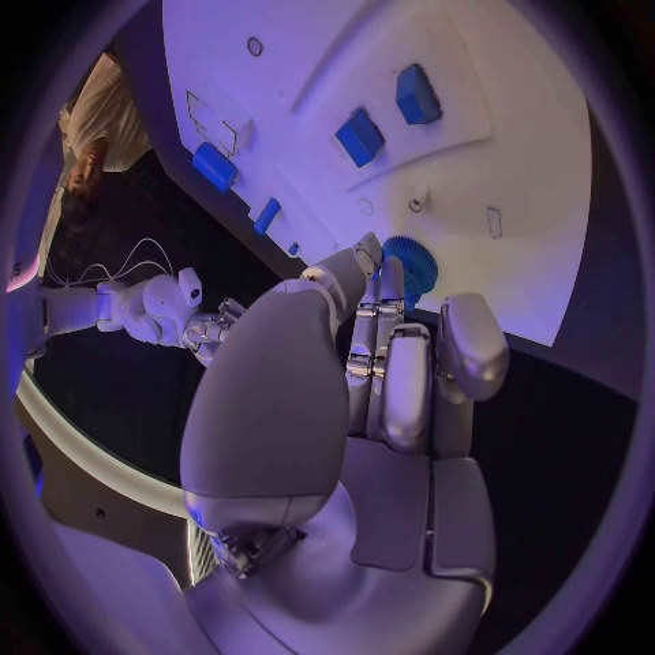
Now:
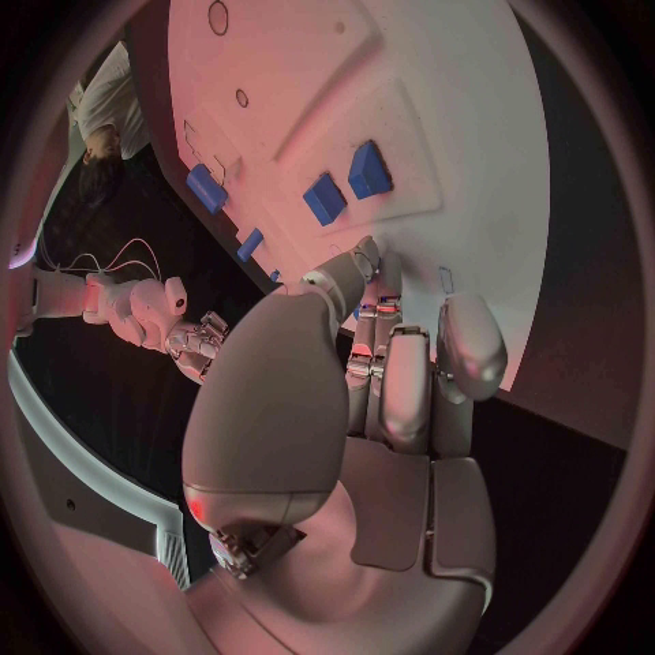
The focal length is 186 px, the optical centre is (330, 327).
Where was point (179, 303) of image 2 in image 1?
[194, 294]
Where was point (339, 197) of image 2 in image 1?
[375, 134]
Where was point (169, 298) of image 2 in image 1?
[184, 290]
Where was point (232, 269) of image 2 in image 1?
[245, 255]
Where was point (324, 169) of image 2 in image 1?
[356, 105]
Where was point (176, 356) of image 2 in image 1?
[195, 349]
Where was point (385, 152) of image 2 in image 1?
[432, 76]
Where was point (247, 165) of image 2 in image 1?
[260, 126]
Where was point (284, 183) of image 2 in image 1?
[306, 133]
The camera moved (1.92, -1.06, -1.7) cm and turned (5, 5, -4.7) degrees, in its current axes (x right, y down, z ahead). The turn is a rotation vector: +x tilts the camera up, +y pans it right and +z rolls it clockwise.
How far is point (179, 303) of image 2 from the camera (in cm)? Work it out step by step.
Match in image 1: (194, 294)
Lens distortion: too large to triangulate
Depth by eye ≈ 26.6 cm
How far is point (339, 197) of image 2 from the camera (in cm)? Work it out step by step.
Match in image 1: (375, 134)
Lens distortion: too large to triangulate
Depth by eye ≈ 10.6 cm
